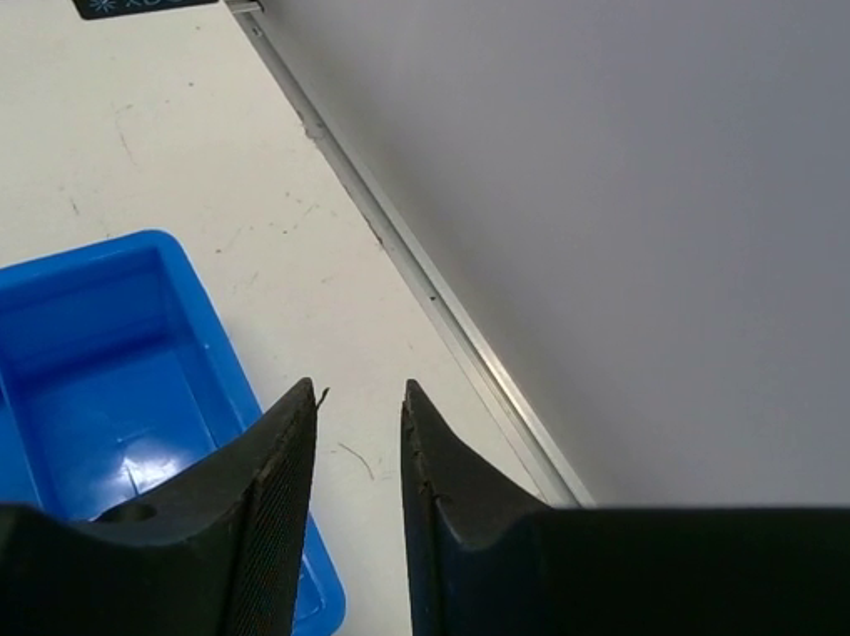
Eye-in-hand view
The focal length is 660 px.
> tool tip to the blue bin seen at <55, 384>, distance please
The Euclidean distance from the gripper fingertips to the blue bin seen at <55, 384> is 26 cm.
